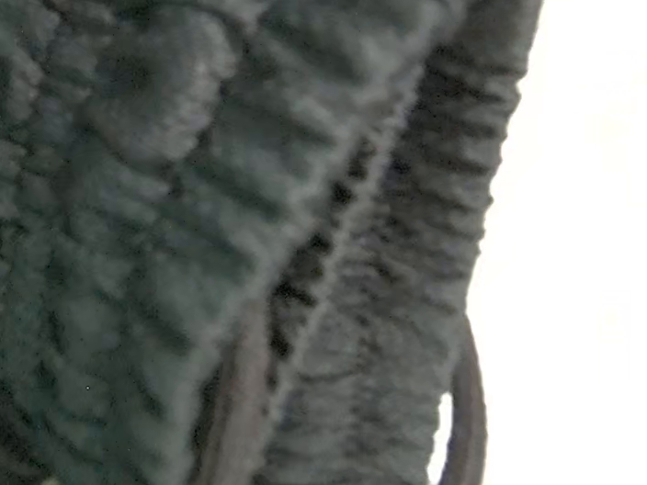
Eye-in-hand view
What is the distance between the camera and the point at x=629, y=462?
around 154 mm
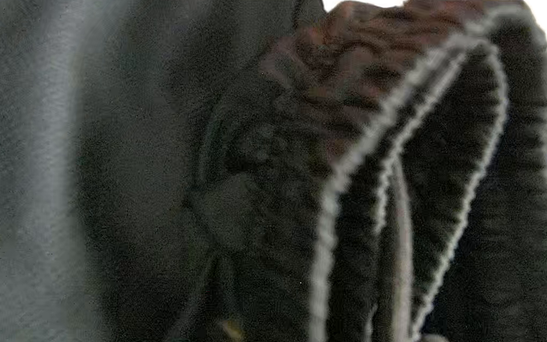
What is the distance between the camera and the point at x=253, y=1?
around 127 mm
